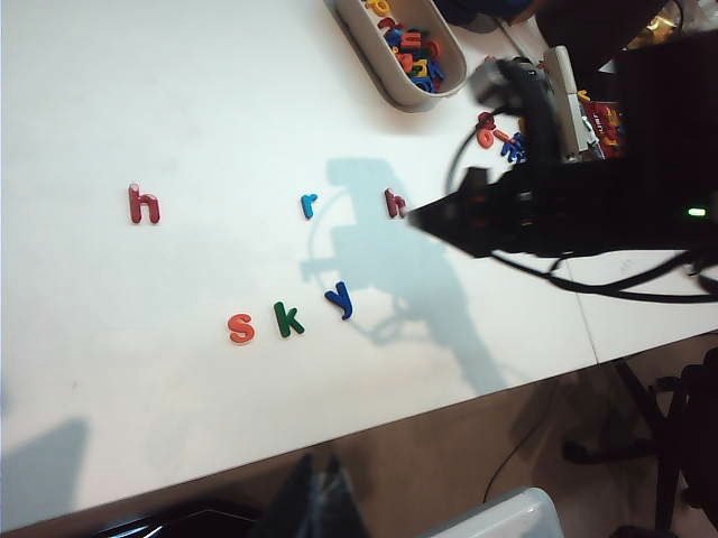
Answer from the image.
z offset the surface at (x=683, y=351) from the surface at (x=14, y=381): 1.839 m
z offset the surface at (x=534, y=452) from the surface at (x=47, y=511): 1.295 m
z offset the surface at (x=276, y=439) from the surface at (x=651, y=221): 0.142 m
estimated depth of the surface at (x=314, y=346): 0.456 m
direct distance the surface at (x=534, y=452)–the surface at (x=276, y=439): 1.421 m
